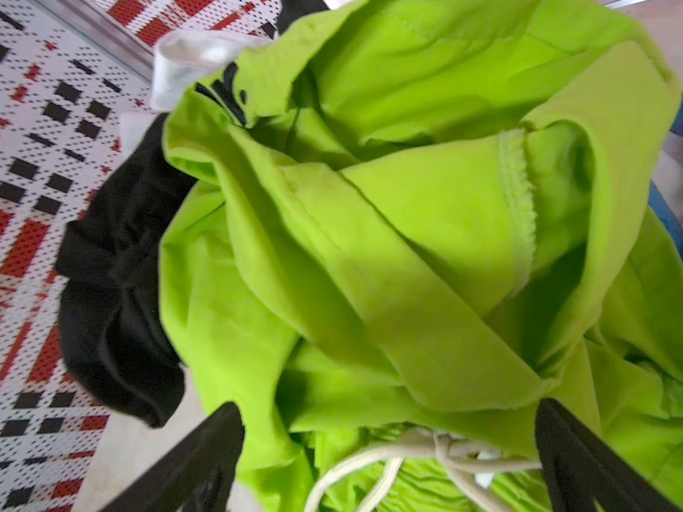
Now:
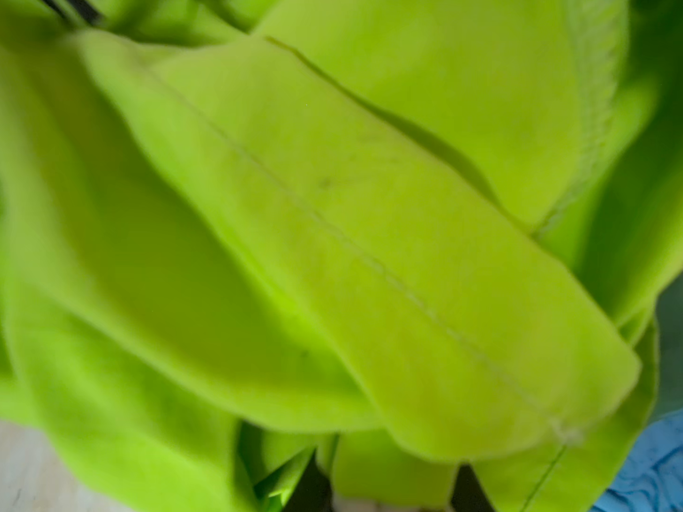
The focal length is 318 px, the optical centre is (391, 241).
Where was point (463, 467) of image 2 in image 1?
on the gripper
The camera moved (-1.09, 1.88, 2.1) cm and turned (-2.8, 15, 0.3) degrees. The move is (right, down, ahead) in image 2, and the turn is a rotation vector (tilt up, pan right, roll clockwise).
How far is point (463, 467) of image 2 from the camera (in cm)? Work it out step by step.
Match in image 1: it moves with the camera, so can't triangulate
Depth ~ 7.0 cm
